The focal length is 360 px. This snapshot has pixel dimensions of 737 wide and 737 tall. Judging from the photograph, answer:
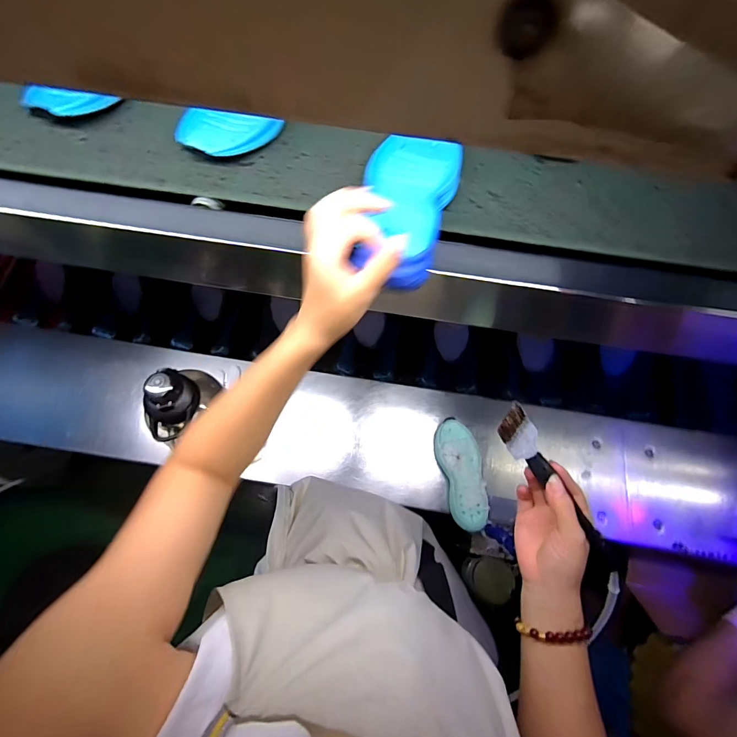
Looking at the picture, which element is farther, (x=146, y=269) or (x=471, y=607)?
(x=146, y=269)

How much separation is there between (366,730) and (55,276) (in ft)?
3.305

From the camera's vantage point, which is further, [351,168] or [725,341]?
[725,341]

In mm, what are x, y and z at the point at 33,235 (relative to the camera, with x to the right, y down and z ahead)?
(-715, -284, 766)

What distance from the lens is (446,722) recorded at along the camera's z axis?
200 mm

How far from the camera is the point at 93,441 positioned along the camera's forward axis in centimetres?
66.0

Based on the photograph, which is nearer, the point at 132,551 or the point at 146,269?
the point at 132,551

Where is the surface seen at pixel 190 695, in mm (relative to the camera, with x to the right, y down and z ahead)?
(-86, 158, 173)

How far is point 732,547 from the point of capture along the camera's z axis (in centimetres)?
68.5

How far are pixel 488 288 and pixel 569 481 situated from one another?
47.1cm

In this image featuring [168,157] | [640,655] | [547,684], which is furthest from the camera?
[640,655]

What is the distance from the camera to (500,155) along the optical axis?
420 millimetres

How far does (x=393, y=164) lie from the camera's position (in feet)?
1.274

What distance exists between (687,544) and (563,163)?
0.733 m

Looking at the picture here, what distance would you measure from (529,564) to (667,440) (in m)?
0.581

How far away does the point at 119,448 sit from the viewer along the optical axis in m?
0.647

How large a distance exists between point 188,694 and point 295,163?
0.460m

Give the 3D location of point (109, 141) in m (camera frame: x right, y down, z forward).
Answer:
(-0.306, -0.268, 0.423)

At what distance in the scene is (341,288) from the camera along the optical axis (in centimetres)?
28.8

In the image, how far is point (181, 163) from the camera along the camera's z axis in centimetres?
40.9

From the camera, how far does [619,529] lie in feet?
2.229

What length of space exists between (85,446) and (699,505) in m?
1.174

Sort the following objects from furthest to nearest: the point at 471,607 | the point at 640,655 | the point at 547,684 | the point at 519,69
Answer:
the point at 640,655, the point at 471,607, the point at 547,684, the point at 519,69
